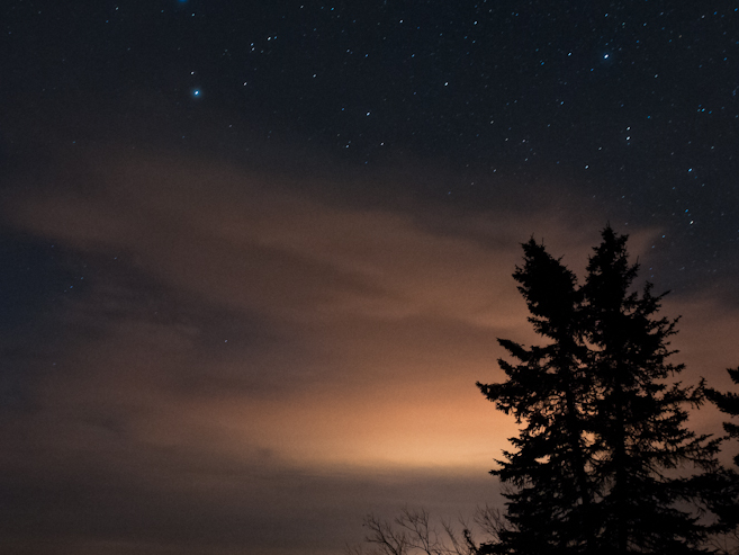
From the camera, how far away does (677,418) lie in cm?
2922

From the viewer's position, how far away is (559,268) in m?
30.7

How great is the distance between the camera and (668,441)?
2890 cm

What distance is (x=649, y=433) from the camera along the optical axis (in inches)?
1128

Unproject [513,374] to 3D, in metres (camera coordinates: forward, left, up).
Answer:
(29.38, -5.30, -3.59)

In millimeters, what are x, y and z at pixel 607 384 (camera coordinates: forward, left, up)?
(29140, -8628, -3883)

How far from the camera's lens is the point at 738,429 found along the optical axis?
34.2 meters

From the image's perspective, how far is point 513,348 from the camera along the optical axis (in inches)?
1197

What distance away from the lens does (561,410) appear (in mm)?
28620

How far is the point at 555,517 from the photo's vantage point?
28.6m

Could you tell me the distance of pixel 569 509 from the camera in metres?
28.6
